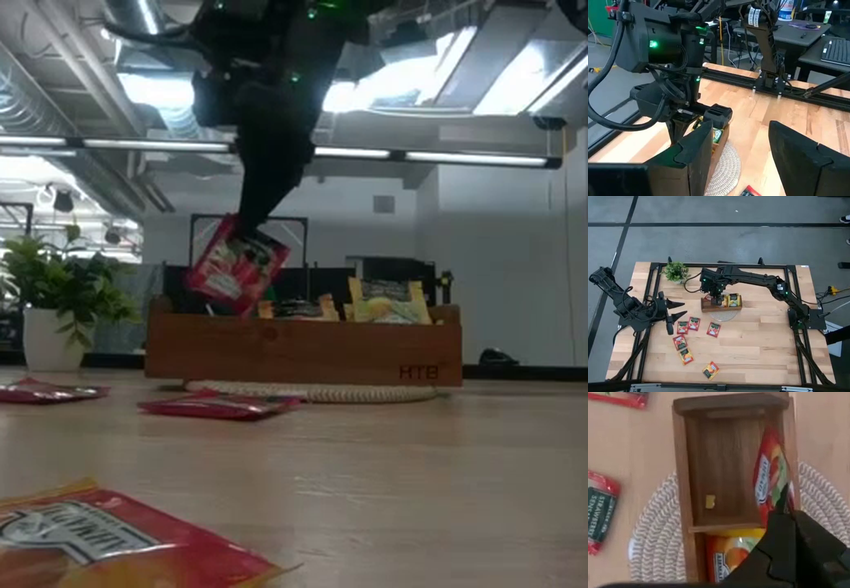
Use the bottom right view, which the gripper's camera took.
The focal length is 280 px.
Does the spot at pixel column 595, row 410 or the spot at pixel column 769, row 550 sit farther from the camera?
The spot at pixel column 595, row 410.
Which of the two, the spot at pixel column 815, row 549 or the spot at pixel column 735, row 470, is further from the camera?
The spot at pixel column 735, row 470.
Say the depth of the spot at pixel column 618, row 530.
~9.9 in.
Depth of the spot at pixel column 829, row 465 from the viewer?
~9.0 in.
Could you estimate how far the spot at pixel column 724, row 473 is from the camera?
~8.7 in.
